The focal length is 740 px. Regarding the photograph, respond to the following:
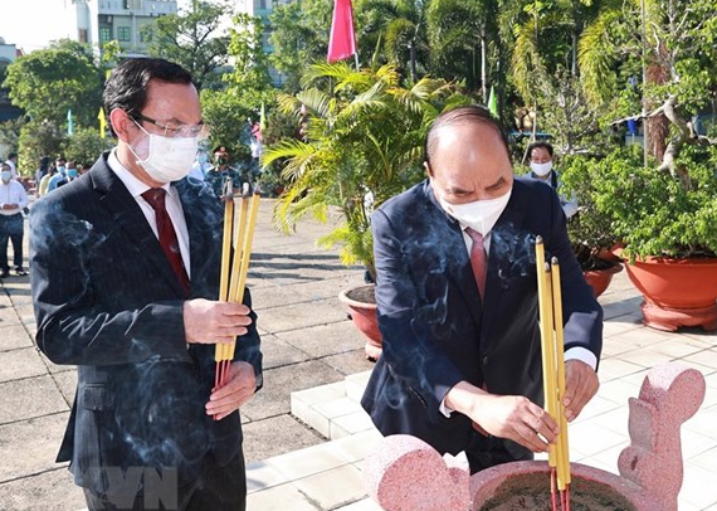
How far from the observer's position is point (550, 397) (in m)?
1.38

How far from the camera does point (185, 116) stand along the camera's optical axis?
178 cm

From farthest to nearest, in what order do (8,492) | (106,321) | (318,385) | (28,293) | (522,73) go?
(522,73) → (28,293) → (318,385) → (8,492) → (106,321)

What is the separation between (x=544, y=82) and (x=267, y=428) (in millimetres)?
5554

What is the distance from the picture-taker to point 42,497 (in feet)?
12.0

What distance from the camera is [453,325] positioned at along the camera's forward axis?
1808mm

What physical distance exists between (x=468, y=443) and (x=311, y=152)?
365cm

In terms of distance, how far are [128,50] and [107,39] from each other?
37.0ft

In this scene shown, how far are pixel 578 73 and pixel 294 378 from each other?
1247 cm

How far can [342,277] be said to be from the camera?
915cm

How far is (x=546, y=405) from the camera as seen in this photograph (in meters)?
1.40

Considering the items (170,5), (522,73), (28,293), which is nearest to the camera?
(28,293)

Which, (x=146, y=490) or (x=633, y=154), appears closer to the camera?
(x=146, y=490)

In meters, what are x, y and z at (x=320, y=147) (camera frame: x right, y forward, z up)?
(-0.27, 5.26, 0.77)

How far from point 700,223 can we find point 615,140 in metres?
4.29

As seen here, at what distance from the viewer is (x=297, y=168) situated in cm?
547

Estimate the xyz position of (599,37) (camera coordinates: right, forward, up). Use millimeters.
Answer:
(3568, 10941, 3232)

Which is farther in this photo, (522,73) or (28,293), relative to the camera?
(522,73)

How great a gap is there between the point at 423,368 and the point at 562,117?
6.81 meters

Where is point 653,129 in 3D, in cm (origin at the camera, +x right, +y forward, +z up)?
(365, 913, 156)

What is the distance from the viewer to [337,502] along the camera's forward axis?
320cm

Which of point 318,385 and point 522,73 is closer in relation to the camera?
point 318,385

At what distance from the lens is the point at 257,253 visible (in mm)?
11108
